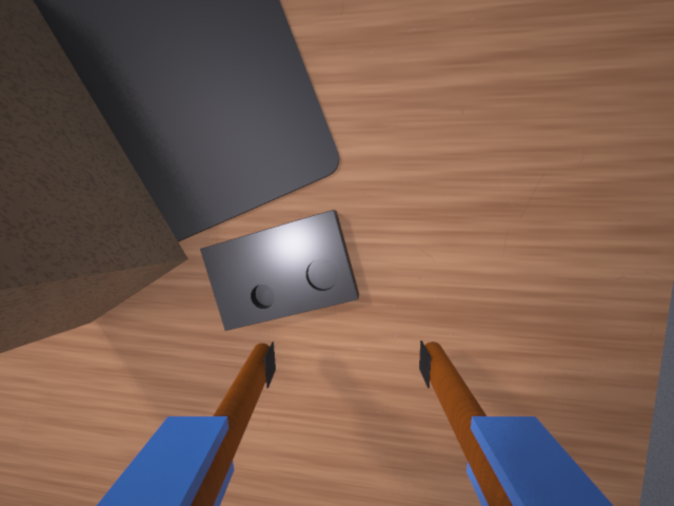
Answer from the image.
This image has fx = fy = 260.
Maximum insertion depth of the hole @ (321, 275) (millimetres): 6
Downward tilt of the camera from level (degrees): 81
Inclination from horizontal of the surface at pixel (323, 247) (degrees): 0
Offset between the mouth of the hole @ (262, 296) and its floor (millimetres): 7
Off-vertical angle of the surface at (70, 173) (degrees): 0
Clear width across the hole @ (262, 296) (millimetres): 16
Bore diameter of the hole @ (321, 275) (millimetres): 20
